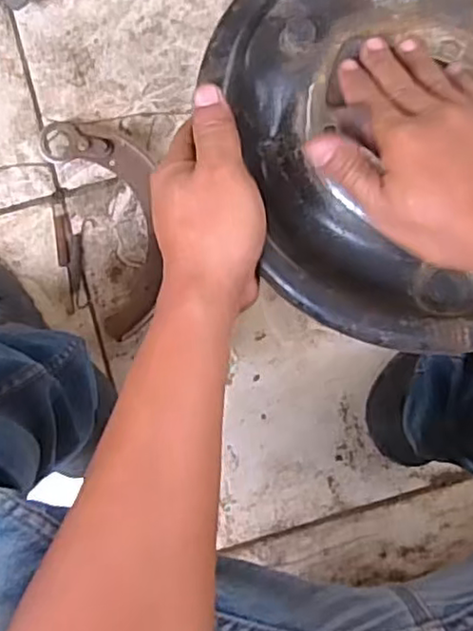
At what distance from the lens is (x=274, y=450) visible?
2.300 feet

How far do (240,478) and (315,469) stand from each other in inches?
3.08

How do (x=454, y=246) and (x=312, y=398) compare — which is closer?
(x=454, y=246)

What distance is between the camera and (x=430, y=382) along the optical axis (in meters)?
0.573

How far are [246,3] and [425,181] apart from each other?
0.540 ft

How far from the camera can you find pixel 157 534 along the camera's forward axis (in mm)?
282

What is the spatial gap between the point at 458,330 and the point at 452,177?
0.302ft

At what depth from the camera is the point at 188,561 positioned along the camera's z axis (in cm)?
29.2

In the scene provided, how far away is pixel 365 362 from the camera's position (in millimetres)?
697

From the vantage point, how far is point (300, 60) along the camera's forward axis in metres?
0.391

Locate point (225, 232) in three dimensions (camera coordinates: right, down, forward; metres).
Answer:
(-0.006, -0.044, 0.340)

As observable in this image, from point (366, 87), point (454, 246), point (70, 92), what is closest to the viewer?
point (454, 246)

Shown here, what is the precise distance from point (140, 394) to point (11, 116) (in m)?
0.497

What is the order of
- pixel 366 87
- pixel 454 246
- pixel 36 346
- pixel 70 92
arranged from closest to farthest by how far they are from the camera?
pixel 454 246 → pixel 366 87 → pixel 36 346 → pixel 70 92

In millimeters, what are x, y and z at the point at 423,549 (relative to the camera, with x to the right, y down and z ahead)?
(192, 237, 703)

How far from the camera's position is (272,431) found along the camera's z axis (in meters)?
0.700

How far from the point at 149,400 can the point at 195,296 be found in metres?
0.058

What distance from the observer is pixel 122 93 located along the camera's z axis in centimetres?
69.1

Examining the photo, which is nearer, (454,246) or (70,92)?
(454,246)

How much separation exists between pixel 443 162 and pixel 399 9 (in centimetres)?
14.4

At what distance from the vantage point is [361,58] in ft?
1.268

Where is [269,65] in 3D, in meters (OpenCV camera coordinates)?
(0.020, -0.155, 0.392)
